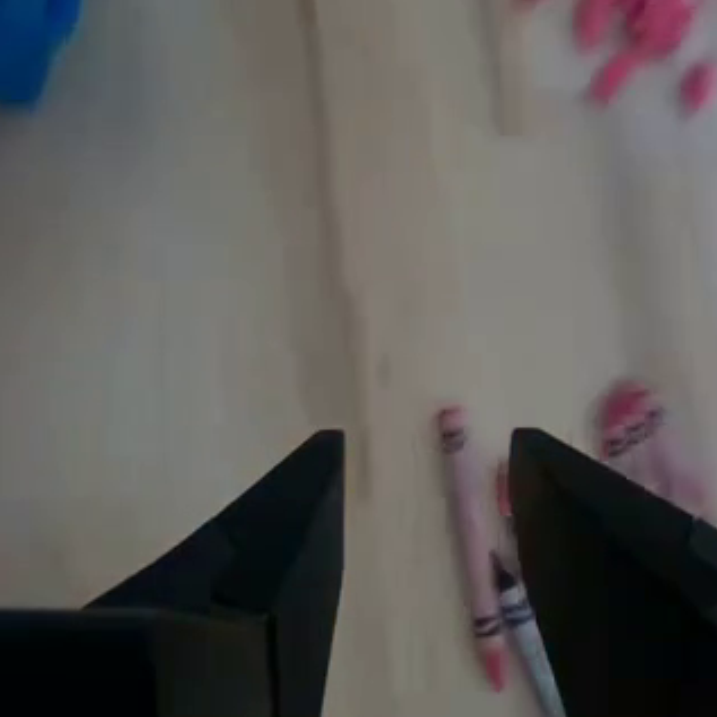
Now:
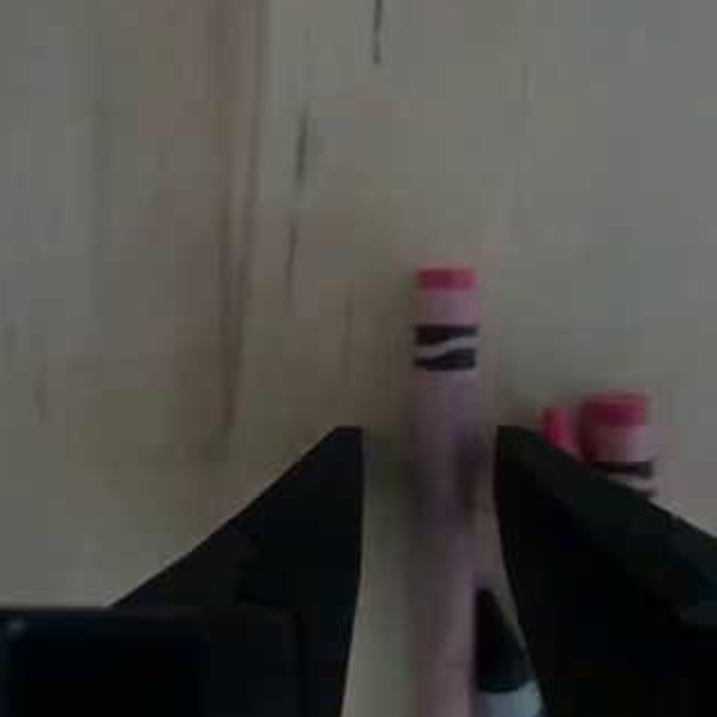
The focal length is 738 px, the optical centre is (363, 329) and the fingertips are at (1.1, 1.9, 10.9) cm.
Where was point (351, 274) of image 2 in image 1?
[413, 413]
